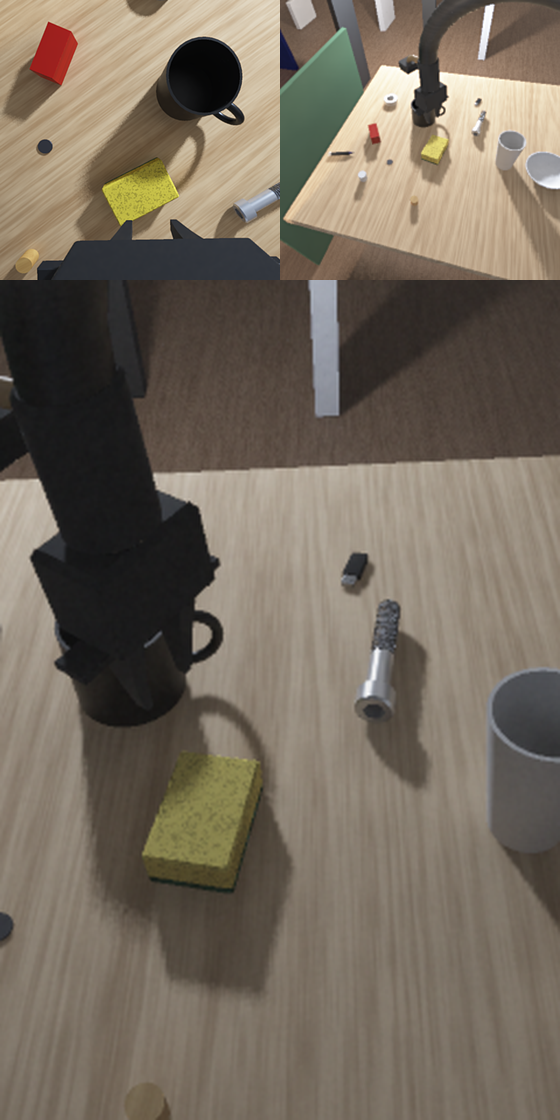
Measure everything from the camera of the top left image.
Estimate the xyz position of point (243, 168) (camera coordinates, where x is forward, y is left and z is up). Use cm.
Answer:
(30.0, -16.5, -4.5)

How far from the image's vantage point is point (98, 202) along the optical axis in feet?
0.940

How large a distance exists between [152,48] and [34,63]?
16.7 centimetres

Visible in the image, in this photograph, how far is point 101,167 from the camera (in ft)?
0.938

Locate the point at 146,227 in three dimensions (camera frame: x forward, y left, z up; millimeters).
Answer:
(292, -10, -135)

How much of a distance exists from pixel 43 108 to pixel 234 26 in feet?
1.048

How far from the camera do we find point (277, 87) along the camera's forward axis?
0.301 metres

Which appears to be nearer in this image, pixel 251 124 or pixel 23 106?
pixel 23 106

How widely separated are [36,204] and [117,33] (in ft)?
0.931

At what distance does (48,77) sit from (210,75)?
22.9cm

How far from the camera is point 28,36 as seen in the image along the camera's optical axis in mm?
275

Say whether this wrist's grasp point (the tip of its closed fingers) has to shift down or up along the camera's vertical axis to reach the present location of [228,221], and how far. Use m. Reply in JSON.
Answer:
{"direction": "down", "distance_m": 0.064}

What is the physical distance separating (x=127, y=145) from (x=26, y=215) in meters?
0.184

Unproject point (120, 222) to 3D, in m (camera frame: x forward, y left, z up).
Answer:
(0.258, 0.027, -0.113)

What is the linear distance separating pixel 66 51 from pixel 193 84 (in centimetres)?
18.8

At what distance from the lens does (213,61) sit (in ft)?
0.829

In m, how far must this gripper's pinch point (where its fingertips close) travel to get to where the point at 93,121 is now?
0.184

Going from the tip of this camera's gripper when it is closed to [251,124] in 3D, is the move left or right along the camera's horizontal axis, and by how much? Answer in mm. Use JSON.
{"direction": "right", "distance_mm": 169}

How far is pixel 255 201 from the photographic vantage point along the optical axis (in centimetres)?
28.0

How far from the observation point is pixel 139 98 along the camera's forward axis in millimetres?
287

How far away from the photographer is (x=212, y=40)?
0.215 m

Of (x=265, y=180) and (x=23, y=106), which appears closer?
(x=23, y=106)

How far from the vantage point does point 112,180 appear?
27.7 centimetres

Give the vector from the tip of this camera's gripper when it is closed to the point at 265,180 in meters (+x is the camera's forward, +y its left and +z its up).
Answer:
(0.156, -0.194, 0.000)
